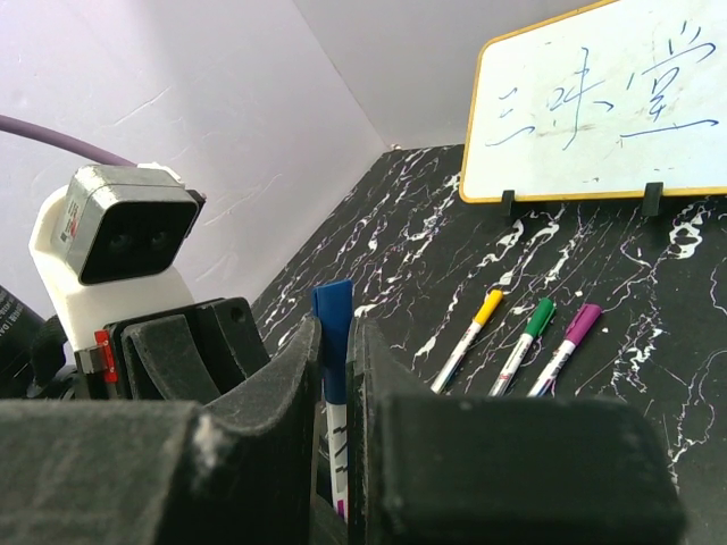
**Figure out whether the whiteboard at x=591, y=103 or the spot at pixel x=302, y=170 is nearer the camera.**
The whiteboard at x=591, y=103

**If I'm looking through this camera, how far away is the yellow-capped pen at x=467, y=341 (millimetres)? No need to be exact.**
431 mm

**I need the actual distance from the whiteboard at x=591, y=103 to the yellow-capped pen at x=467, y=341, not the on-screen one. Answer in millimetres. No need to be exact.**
278 mm

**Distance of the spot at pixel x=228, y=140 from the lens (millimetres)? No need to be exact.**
724 mm

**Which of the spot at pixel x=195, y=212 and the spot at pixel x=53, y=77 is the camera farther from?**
The spot at pixel x=53, y=77

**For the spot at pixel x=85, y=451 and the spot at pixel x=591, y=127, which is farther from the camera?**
The spot at pixel x=591, y=127

